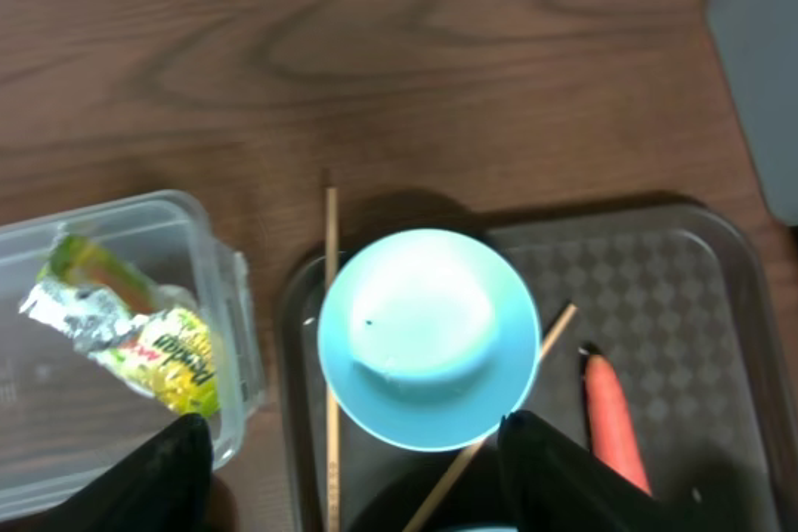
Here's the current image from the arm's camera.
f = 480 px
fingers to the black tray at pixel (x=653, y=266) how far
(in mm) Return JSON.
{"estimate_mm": 284}
